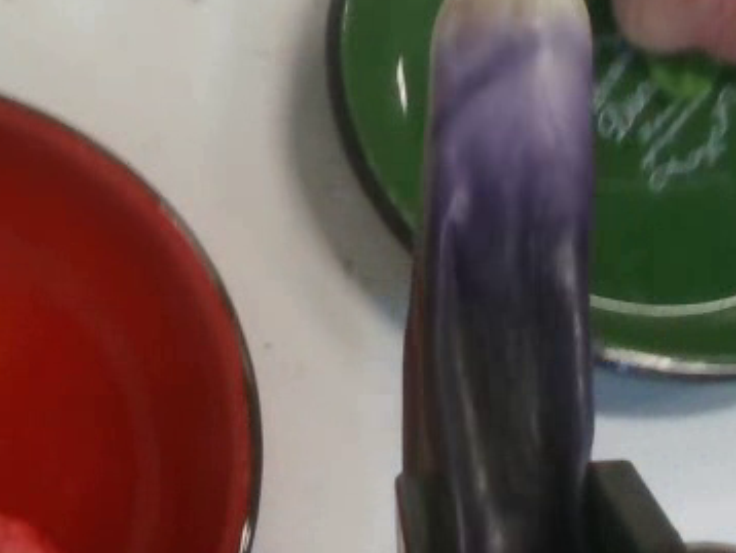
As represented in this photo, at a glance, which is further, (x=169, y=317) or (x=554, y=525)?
(x=169, y=317)

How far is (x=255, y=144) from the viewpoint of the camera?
1.400ft

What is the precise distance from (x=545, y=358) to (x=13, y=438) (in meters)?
0.234

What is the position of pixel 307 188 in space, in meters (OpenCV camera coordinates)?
(-0.021, -0.030, 0.422)

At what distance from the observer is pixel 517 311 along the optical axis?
0.179m

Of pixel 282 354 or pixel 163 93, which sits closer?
pixel 282 354

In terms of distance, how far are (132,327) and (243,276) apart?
1.72 inches

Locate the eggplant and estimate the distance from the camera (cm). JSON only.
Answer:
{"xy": [510, 249], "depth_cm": 18.0}

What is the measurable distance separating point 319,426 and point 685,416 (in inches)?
4.66

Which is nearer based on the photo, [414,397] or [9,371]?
[414,397]

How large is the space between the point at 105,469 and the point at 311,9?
186mm

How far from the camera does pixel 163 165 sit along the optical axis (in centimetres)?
41.8

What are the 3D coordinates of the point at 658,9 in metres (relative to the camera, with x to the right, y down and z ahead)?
(0.097, -0.089, 0.430)

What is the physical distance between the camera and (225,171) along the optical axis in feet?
1.381

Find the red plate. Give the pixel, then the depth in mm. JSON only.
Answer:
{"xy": [107, 371], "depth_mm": 379}

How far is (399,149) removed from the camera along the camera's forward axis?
417 millimetres

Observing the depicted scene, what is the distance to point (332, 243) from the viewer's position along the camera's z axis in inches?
16.34

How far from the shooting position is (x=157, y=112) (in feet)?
1.400

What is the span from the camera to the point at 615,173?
0.434 metres
